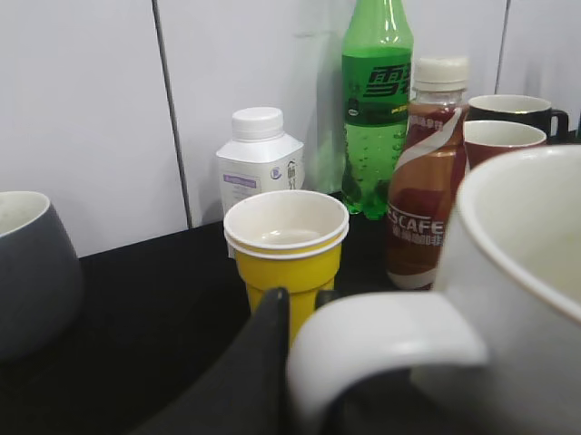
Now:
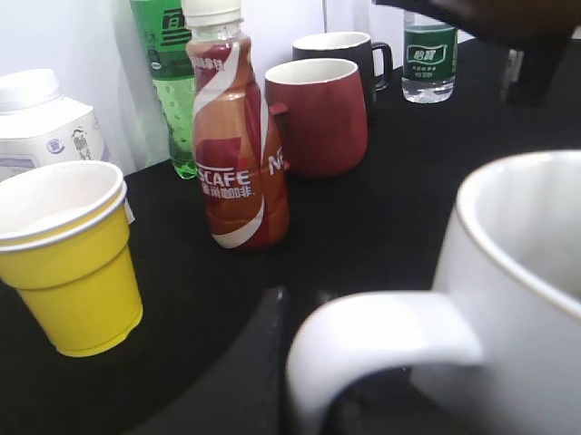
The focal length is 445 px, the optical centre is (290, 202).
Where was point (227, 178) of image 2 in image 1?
[422, 225]
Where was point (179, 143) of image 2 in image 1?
[356, 182]
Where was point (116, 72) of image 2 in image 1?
[310, 113]
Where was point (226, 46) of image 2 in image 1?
[446, 110]
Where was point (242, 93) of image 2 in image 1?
[453, 152]
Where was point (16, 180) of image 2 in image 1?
[256, 199]
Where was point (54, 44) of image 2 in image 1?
[270, 85]
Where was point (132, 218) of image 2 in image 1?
hidden
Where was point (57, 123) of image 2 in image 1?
[280, 154]
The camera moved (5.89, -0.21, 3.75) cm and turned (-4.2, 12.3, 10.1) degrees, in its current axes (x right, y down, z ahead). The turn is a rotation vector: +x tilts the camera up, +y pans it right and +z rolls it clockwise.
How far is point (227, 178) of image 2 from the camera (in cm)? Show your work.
Same point in image 1: (422, 225)
Lens distortion: small
Corrected for the turn = (422, 225) rotated by (4.2, -12.3, -10.1) degrees = (322, 178)
Shift in x = 322 − 227 = 95 px
Pixels from centre = 322 − 290 = 32 px
Depth = (focal length × move right − pixels from centre × move ahead) / shift = (445 × 5.89 − 32 × 3.75) / 95 = (2621.05 − 120) / 95 = 2501.05 / 95 = 26.3 cm
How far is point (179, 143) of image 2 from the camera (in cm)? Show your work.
Same point in image 1: (356, 182)
Lens distortion: small
Corrected for the turn = (356, 182) rotated by (4.2, -12.3, -10.1) degrees = (253, 147)
Shift in x = 253 − 179 = 74 px
Pixels from centre = 253 − 290 = -37 px
Depth = (focal length × move right − pixels from centre × move ahead) / shift = (445 × 5.89 − (-37) × 3.75) / 74 = (2621.05 − (-138.75)) / 74 = 2759.8 / 74 = 37.3 cm
